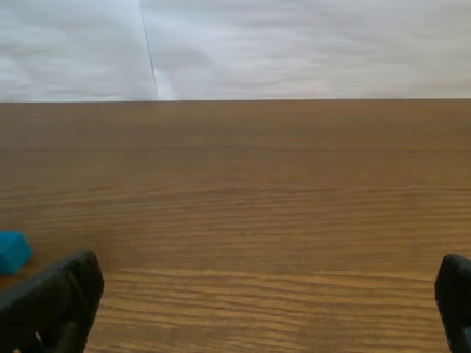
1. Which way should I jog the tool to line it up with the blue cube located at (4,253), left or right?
I'm going with left.
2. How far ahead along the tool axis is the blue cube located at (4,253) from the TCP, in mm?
Close to 157 millimeters.
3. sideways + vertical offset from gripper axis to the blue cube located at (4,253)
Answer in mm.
It's 233 millimeters to the left and 143 millimeters down.
